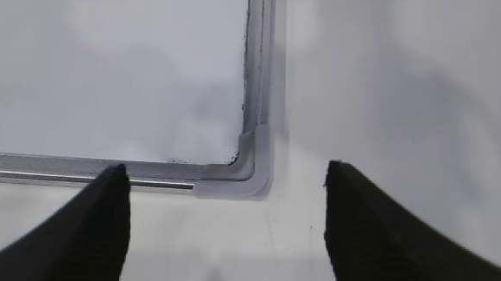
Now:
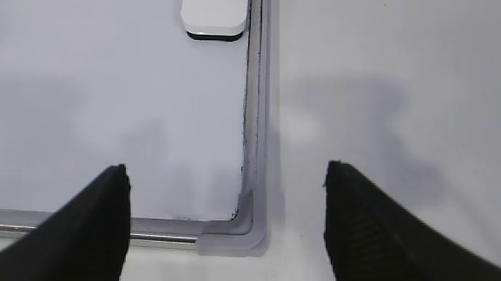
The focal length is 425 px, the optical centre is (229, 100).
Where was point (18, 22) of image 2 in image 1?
out of view
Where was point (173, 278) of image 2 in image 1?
[171, 223]
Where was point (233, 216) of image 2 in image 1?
[233, 159]
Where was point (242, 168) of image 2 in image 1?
[243, 107]
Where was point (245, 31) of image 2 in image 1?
out of view
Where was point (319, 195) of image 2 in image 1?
[326, 134]
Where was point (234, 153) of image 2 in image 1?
[235, 88]
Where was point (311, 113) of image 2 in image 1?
[322, 39]
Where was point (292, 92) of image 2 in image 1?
[301, 14]
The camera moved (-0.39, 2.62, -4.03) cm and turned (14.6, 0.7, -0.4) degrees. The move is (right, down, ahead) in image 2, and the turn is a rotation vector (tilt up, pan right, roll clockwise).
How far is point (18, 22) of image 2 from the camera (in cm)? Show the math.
In image 1: out of view, so can't triangulate
Estimated depth: about 42.1 cm
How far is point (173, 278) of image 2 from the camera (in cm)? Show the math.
In image 1: (171, 223)
Lens distortion: small
Corrected for the turn = (171, 223) rotated by (-14.6, -0.7, 0.4) degrees = (157, 353)
Disparity in y = 353 - 278 = 75 px
Pixels from centre = 353 - 100 = 253 px
Depth = (focal length * move down - pixels from centre * move ahead) / disparity = (425 * 2.62 - 253 * (-4.03)) / 75 = (1113.5 - (-1019.59)) / 75 = 2133.09 / 75 = 28.4 cm
